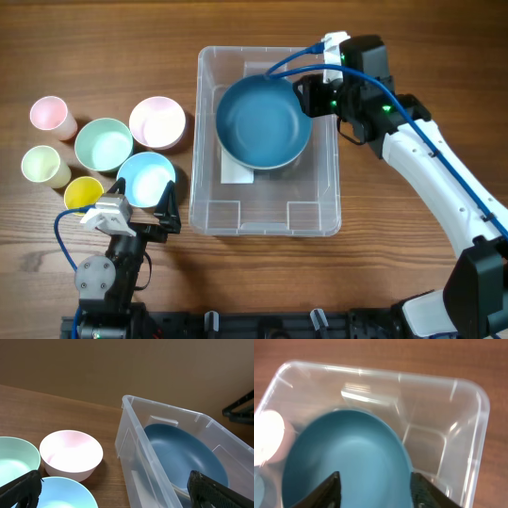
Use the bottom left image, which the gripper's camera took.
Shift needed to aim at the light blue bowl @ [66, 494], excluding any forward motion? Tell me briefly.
Just 77 mm left and 132 mm down.

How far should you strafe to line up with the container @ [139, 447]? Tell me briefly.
Roughly 39 mm right.

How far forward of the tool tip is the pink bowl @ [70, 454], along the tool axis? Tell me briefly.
205 mm.

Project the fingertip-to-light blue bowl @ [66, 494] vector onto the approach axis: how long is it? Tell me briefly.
Something like 95 mm.

